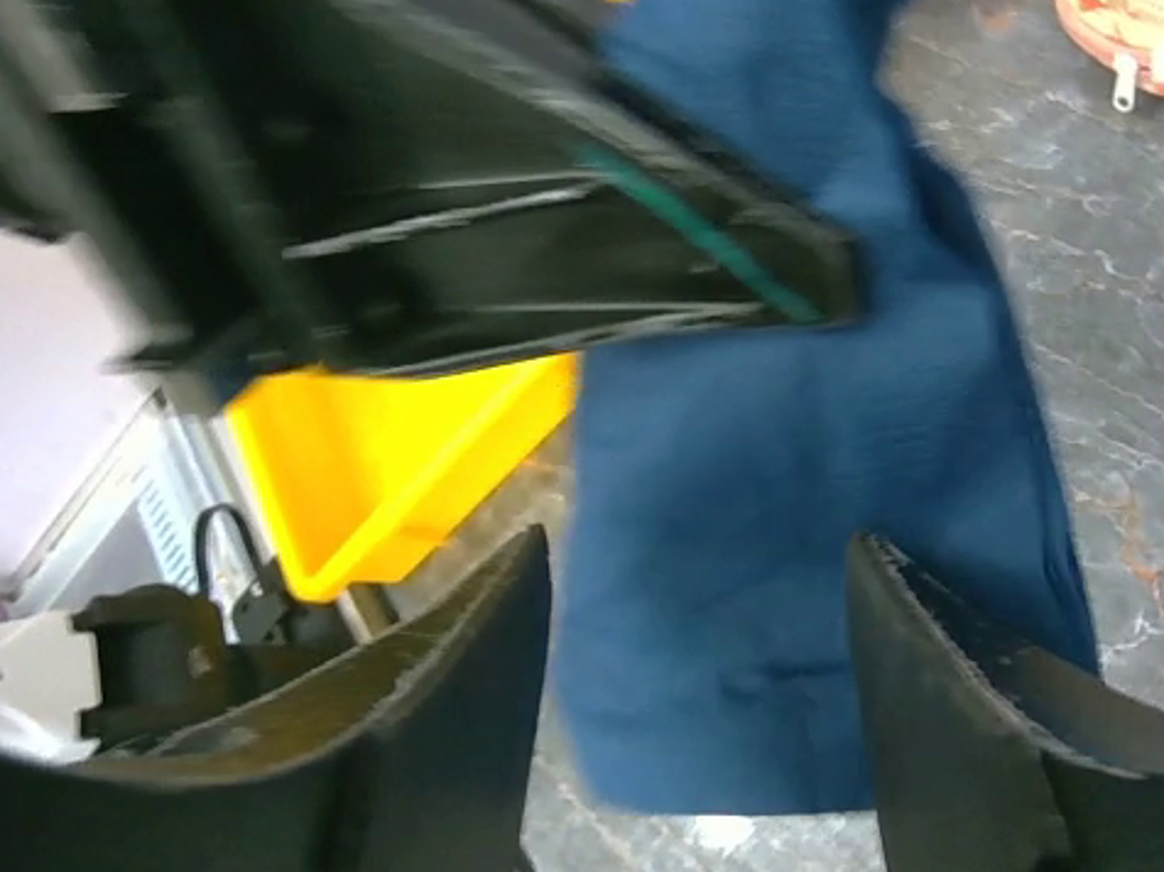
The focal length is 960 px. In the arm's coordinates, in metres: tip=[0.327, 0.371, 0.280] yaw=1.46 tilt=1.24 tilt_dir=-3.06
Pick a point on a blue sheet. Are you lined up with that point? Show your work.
Blue sheet: at (738, 459)
Where the gripper would land if lowered straight down: (711, 564)
Error right in the picture ≈ 0.008 m
Error up in the picture ≈ 0.015 m
Picture right, in the arm's axes = (cos(yaw), sin(yaw)) = (cos(1.46), sin(1.46)) = (0.111, 0.994)
Picture up, in the arm's axes = (-sin(yaw), cos(yaw)) = (-0.994, 0.111)
Move = error right · picture right + error up · picture up = 0.008 · (0.111, 0.994) + 0.015 · (-0.994, 0.111) = (-0.014, 0.010) m
New position = tip + move = (0.327, 0.371) + (-0.014, 0.010) = (0.313, 0.381) m
Distance to move = √((-0.014)² + 0.010²) = 0.017 m
Lined up (within 0.02 m)? 0.017 < 0.02, so yes
